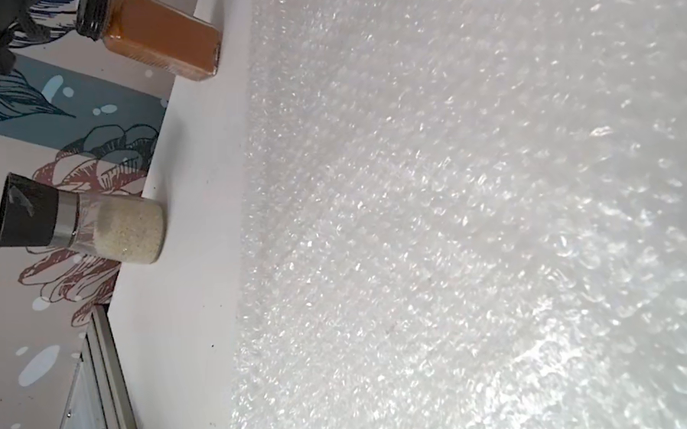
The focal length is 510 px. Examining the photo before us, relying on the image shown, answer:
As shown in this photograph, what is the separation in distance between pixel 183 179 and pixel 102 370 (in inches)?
10.86

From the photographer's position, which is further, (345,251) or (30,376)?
(30,376)

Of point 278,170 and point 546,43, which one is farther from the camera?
point 278,170

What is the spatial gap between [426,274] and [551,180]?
0.072m

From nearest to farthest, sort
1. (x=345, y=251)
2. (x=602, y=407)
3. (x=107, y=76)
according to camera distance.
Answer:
(x=602, y=407)
(x=345, y=251)
(x=107, y=76)

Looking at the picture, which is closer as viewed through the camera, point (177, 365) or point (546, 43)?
point (546, 43)

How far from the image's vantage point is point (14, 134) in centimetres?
60.4

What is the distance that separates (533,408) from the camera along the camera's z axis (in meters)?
0.179

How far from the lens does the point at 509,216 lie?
7.95 inches

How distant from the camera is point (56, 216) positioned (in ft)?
1.604

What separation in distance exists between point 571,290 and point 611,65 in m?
0.076

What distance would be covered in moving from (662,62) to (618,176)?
0.121 ft

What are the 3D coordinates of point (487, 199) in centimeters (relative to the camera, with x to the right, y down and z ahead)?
(6.1, -0.6, 21.3)

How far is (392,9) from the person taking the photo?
0.290 m

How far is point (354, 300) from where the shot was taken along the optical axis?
27.3cm

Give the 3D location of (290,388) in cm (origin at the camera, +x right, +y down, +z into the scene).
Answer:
(-3.1, 9.8, 30.8)

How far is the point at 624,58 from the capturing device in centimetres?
17.5

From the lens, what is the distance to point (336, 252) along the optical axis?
292 mm

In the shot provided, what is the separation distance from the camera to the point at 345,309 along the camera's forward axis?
27.8cm

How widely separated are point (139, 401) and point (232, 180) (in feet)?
0.832

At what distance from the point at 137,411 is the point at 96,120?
314 mm

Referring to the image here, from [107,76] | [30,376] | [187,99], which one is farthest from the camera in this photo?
[30,376]

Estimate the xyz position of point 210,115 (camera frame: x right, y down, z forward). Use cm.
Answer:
(-11.9, -8.2, 49.3)
